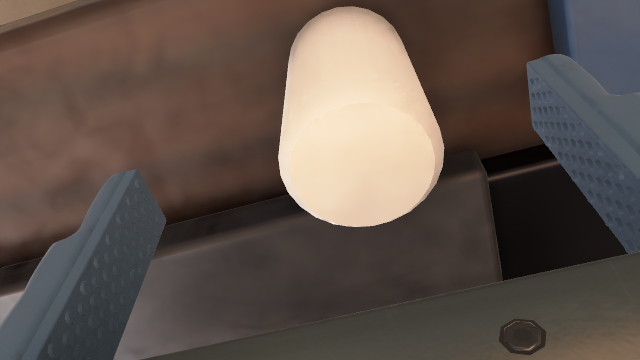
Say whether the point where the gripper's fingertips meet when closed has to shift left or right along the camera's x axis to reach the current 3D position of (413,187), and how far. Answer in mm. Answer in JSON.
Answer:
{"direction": "right", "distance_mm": 28}

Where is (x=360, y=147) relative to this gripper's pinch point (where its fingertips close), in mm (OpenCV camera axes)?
(10, -1, 20)

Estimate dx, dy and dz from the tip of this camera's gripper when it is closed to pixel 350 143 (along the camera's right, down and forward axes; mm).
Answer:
(7, -2, 19)

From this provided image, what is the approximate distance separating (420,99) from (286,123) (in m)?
0.045

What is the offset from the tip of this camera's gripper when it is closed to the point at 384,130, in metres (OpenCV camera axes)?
(0.017, -0.006, 0.017)

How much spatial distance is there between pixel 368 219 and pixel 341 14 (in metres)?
0.096

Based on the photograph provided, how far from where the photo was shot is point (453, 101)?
0.267 meters

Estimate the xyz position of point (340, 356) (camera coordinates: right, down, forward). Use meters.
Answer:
(0.002, 0.020, 0.062)

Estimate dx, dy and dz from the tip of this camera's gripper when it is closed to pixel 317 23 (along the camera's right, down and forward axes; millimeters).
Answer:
(-4, -59, 81)

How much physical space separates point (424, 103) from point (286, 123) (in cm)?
4.6

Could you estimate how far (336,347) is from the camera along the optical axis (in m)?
0.063

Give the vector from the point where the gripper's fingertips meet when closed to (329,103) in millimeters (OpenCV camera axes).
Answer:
(0, -14, 13)

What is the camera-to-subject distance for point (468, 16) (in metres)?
0.245

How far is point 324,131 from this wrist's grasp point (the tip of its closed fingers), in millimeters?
18

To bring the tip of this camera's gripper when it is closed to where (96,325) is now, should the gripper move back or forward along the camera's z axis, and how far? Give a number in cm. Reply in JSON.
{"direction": "back", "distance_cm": 3.5}

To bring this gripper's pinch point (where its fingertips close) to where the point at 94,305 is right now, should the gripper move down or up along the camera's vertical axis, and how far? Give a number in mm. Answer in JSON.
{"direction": "down", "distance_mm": 37}

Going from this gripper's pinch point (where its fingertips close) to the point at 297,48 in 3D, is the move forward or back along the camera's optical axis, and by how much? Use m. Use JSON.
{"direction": "forward", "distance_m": 0.077}

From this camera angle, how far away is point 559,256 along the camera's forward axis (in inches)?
11.69

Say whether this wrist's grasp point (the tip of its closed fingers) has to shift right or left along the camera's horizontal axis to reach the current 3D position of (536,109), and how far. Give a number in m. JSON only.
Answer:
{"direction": "right", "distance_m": 0.053}

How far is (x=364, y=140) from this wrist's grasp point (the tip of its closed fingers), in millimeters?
22
